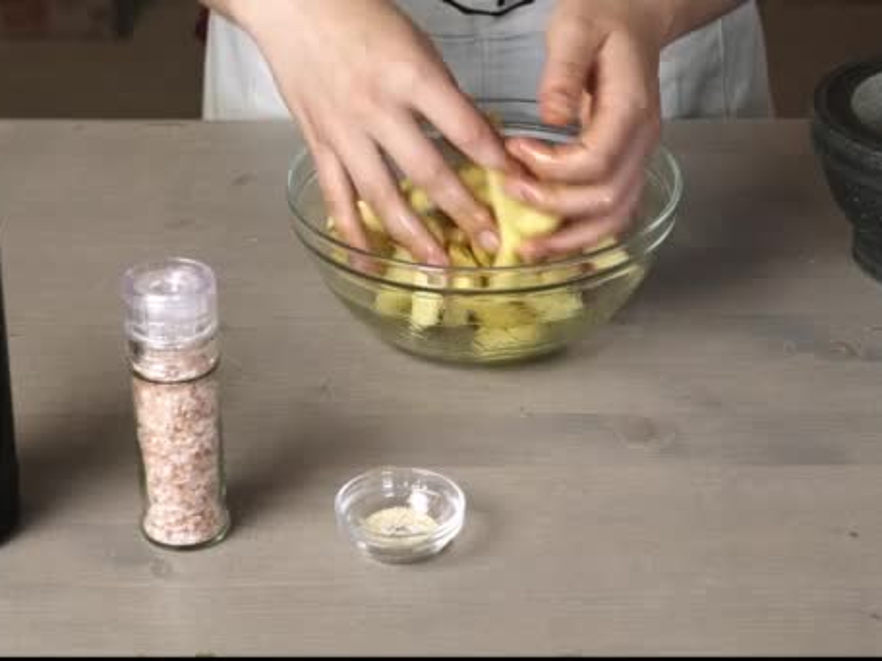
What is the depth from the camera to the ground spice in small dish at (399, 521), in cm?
94.2
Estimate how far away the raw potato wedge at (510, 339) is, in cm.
107.4
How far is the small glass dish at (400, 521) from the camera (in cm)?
95.3
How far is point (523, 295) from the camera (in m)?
1.064
